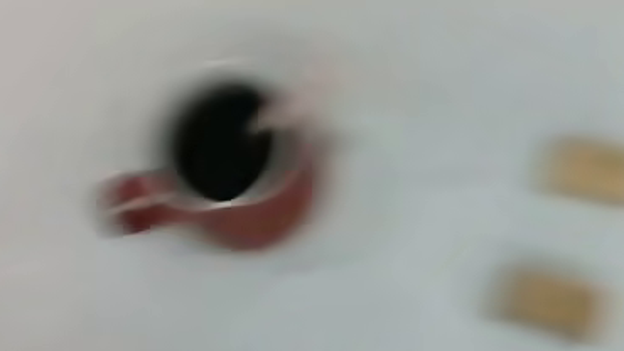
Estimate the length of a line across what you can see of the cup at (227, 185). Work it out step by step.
True size: about 9.2 cm
Edges: (164, 128), (285, 238)
Size in the image = sqrt((285 - 164)^2 + (238 - 128)^2) = 164 px
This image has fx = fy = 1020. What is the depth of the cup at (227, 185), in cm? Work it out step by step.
Distance from the camera = focal length * true size / size in the image = 1020 * 9.2 / 164 = 57.2 cm
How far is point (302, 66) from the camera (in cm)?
61.9
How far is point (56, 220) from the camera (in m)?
0.614
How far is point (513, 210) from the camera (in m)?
0.597
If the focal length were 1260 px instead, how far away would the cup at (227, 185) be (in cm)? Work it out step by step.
Distance from the camera = focal length * true size / size in the image = 1260 * 9.2 / 164 = 70.7 cm
